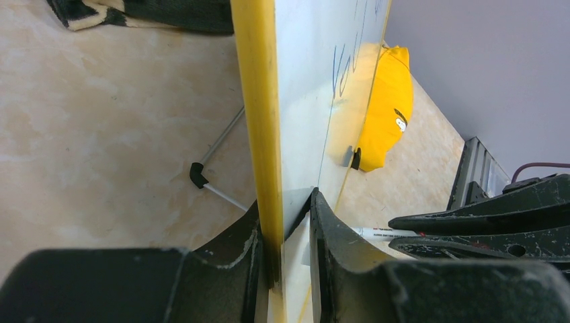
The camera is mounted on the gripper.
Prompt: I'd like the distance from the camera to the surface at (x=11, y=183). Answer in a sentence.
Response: The distance between the camera and the surface at (x=11, y=183) comes out to 198 mm.

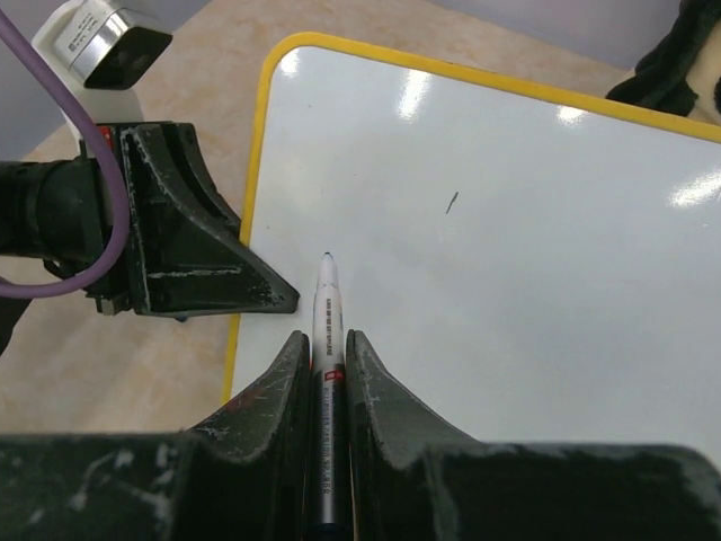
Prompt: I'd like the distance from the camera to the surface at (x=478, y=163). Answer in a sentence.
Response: The distance between the camera and the surface at (x=478, y=163) comes out to 213 mm.

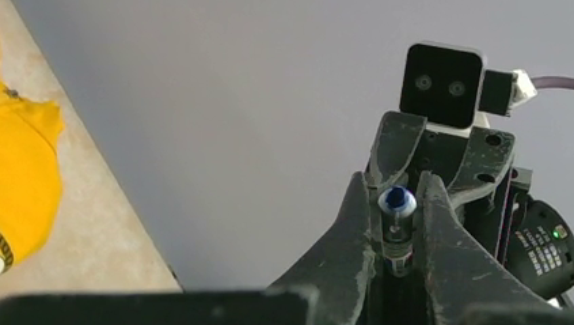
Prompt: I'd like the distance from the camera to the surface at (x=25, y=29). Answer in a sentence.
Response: The distance between the camera and the surface at (x=25, y=29) comes out to 773 mm.

